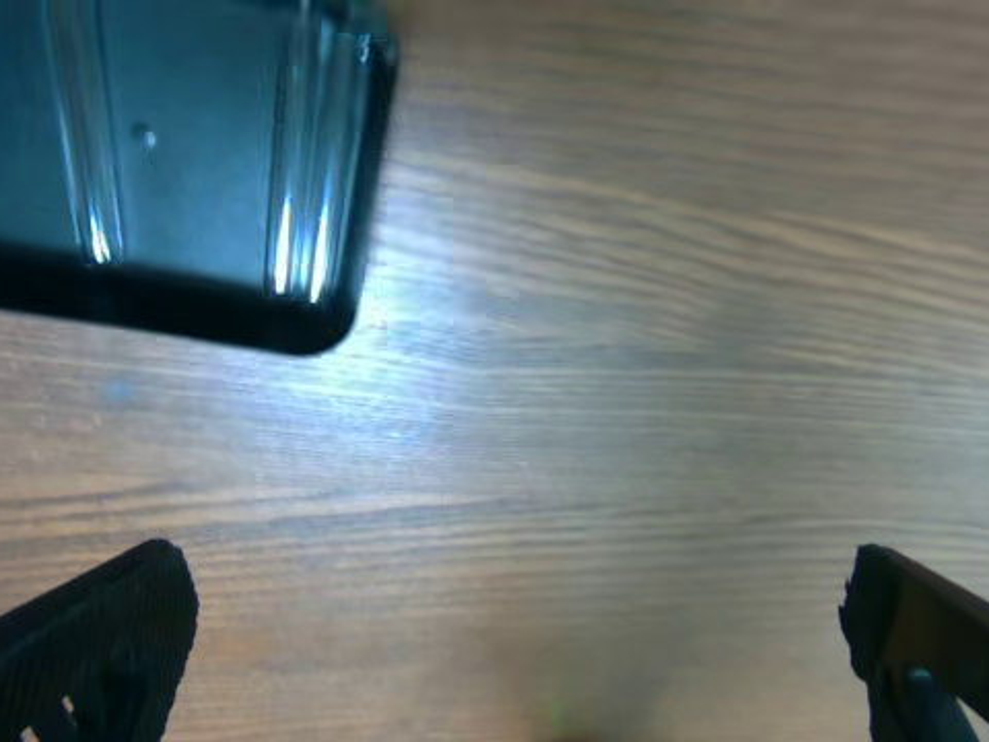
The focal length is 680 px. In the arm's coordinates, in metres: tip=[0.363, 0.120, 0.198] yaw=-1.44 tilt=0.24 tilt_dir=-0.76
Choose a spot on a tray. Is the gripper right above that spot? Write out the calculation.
Tray: pixel (273, 310)
Where the gripper would land: (432, 282)
Offset right in the picture ≈ -0.069 m
Offset up in the picture ≈ -0.010 m
Picture right, in the arm's axes = (cos(yaw), sin(yaw)) = (cos(-1.44), sin(-1.44)) = (0.130, -0.991)
Picture up, in the arm's axes = (-sin(yaw), cos(yaw)) = (0.991, 0.130)
Move = offset right × picture right + offset up × picture up = -0.069 × (0.130, -0.991) + (-0.010) × (0.991, 0.130) = (-0.019, 0.067) m
Target = tip + move = (0.363, 0.120) + (-0.019, 0.067) = (0.344, 0.187) m
Length of the move = √((-0.019)² + 0.067²) = 0.070 m
Lined up (within 0.02 m)? 0.070 ≥ 0.02, so no
